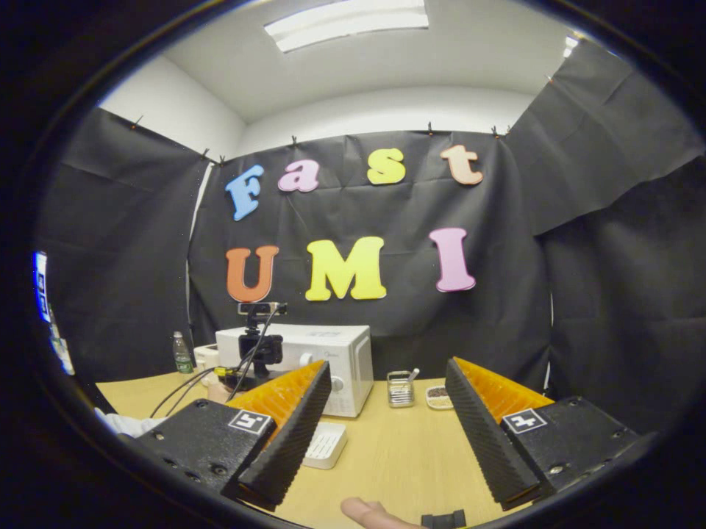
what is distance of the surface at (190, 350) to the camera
approx. 93.8 cm
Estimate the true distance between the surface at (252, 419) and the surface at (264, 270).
approx. 109.3 cm
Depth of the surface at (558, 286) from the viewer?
approx. 68.3 cm
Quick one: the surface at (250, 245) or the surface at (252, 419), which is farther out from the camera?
the surface at (250, 245)
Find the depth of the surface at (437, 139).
approx. 109.3 cm
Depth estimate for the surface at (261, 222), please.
approx. 115.6 cm
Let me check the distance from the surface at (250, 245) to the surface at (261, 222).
approx. 15.0 cm
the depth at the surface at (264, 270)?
approx. 108.9 cm
